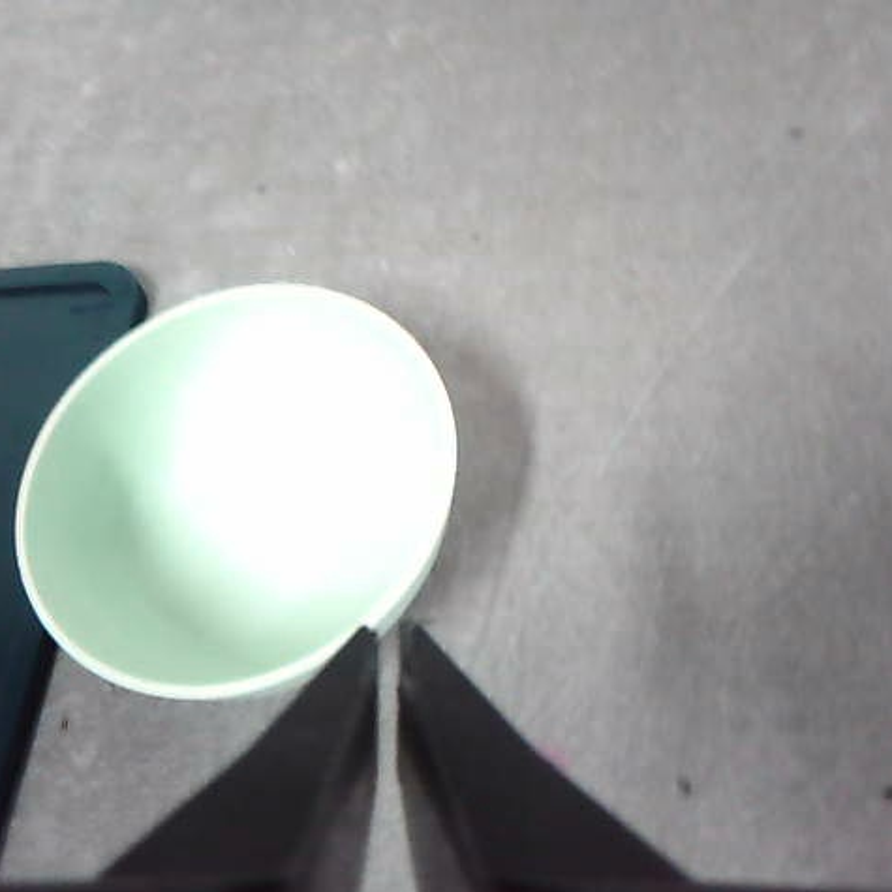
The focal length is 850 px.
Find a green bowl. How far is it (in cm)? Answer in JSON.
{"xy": [239, 483], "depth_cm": 31.9}
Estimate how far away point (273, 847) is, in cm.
7.0
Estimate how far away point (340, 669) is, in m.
0.11
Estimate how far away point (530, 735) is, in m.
0.25
